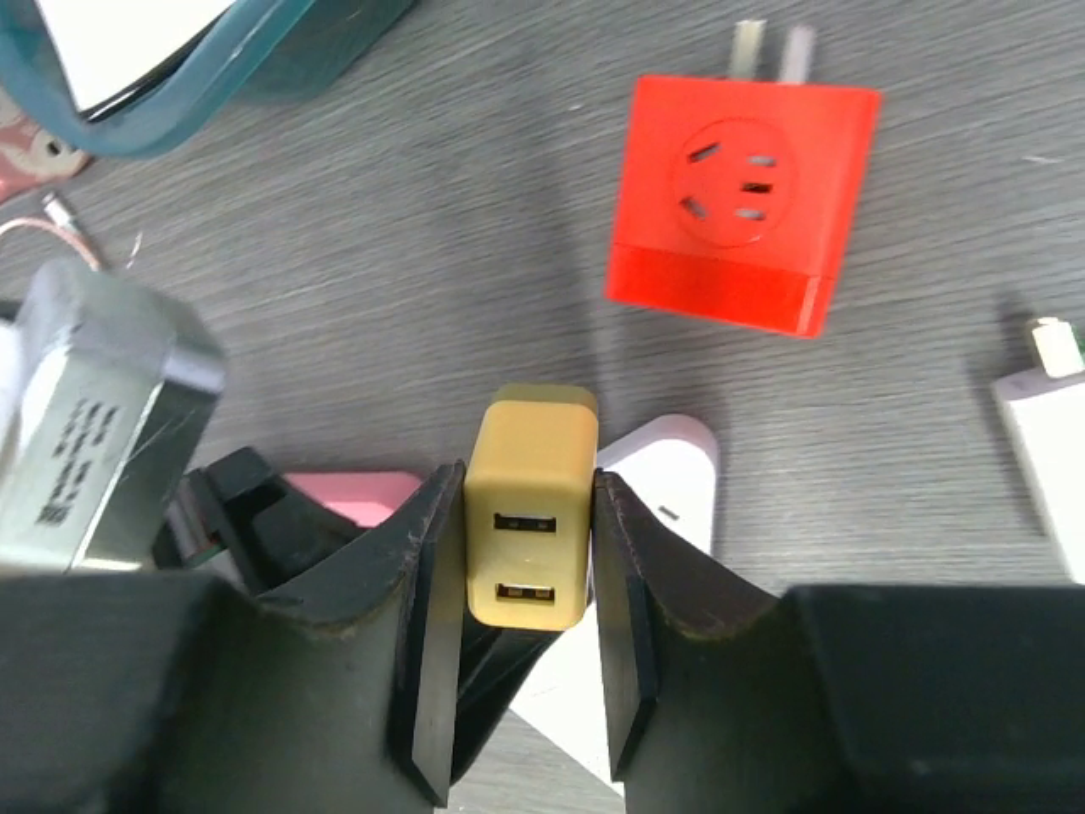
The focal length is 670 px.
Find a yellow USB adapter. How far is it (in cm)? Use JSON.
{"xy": [533, 462], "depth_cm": 13.3}
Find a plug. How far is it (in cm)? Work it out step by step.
Pixel: (743, 170)
Edge pixels: (626, 148), (858, 192)
Size in pixels = sqrt((858 - 626)**2 + (192 - 148)**2) = 236 px
True size ~ 5.9 cm
Depth = focal length * true size / size in pixels = 670 * 5.9 / 236 = 16.8 cm
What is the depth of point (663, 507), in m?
0.220
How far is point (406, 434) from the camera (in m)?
0.300
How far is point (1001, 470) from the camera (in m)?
0.206
